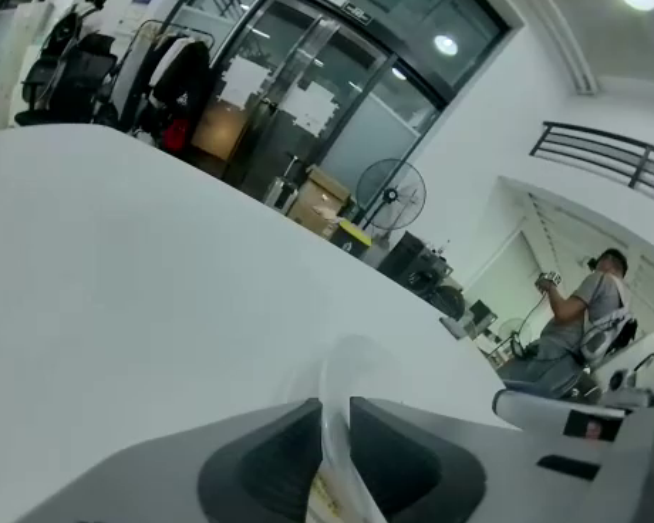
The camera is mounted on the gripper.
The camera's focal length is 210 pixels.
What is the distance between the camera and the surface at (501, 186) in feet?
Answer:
8.7
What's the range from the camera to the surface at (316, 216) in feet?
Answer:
6.9
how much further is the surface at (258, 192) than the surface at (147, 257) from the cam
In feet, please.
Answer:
8.5
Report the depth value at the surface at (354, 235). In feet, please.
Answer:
7.1
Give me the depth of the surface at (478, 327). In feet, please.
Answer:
11.1
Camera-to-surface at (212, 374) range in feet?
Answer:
0.4
